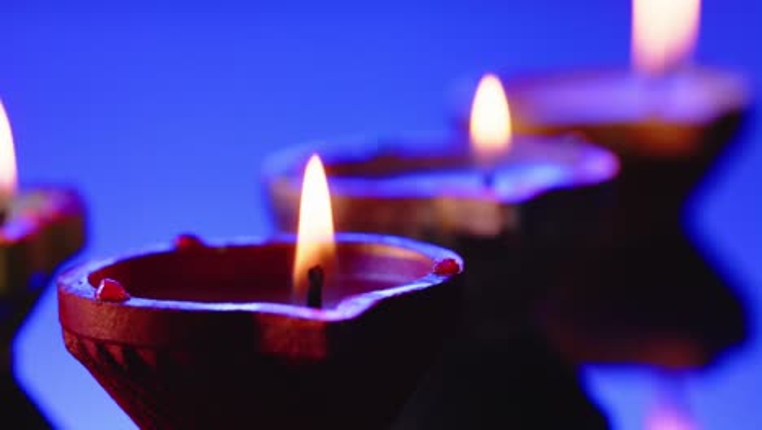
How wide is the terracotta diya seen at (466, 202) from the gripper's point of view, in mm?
Around 68 millimeters, I'd say.
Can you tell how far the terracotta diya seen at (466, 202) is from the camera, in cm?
The camera is 36.9 centimeters from the terracotta diya seen at (466, 202).
